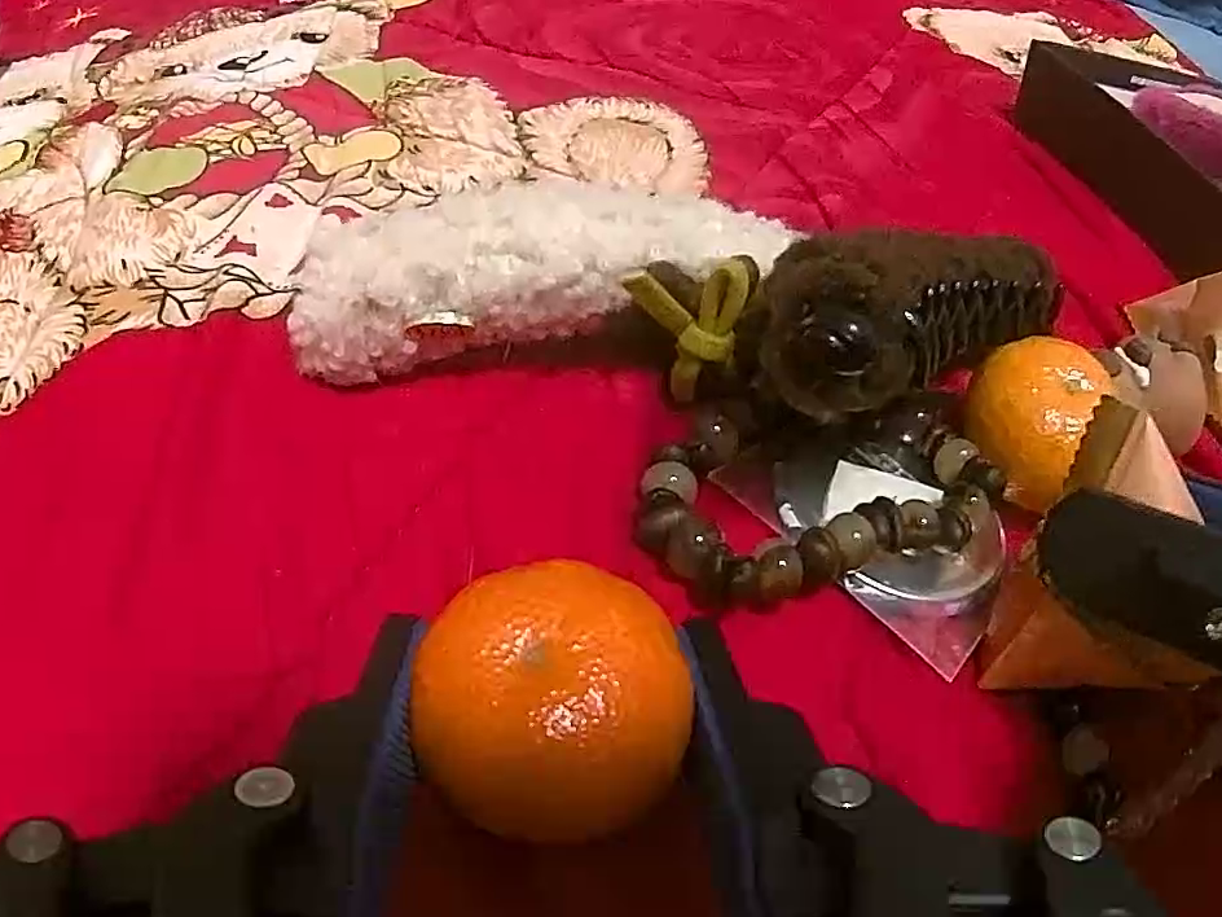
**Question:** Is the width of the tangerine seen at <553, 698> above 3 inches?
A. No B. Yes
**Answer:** A. No

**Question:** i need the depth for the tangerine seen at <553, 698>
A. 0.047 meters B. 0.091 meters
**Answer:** B. 0.091 meters

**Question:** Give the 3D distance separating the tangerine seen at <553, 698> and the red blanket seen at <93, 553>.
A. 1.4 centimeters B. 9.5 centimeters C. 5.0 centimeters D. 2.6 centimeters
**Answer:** B. 9.5 centimeters

